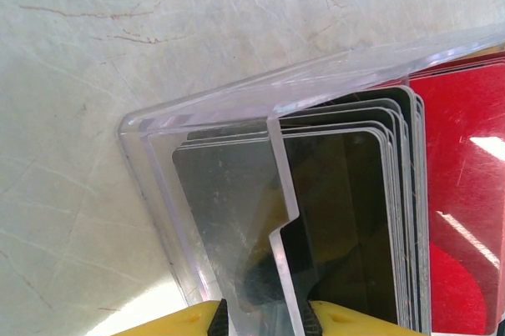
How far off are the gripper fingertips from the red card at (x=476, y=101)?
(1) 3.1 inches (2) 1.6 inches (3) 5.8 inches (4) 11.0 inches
(1) 3.1 inches
